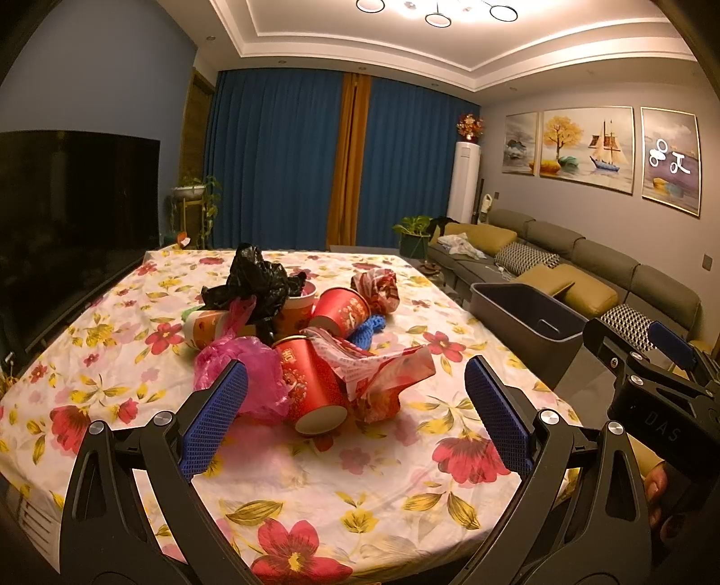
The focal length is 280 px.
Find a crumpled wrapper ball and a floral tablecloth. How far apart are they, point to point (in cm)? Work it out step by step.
Crumpled wrapper ball: pixel (375, 288), depth ≈ 45.9 cm
Floral tablecloth: pixel (314, 477), depth ≈ 19.1 cm
Difference across the image ≈ 17.4 cm
Depth difference = 45.9 - 19.1 = 26.8 cm
Straight-line distance = sqrt(difference across the image^2 + depth difference^2) = sqrt(17.4^2 + 26.8^2) = 32.0 cm
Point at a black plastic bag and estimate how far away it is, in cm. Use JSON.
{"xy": [256, 279], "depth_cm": 27.4}
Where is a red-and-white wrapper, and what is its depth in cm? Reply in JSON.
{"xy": [386, 368], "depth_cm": 22.1}
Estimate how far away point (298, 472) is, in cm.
19.3
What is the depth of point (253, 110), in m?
2.71
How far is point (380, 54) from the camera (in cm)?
234.9
